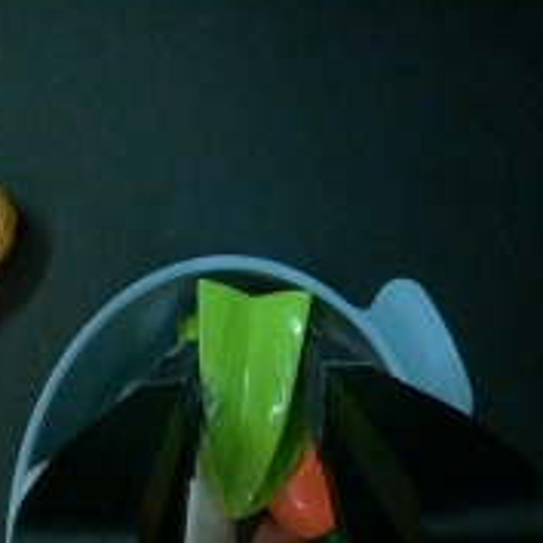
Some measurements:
Between the spot at pixel (10, 277) and the spot at pixel (443, 59), the nearer to the camera turns out to be the spot at pixel (10, 277).
As the crow flies, the dark tabletop at (197, 65) to the spot at pixel (53, 111) is 5.7 centimeters.
Between the spot at pixel (69, 164) and the spot at pixel (504, 265), the distance is 17.2 centimeters.
The dark tabletop at (197, 65) appears at a camera distance of 18.7 centimeters.
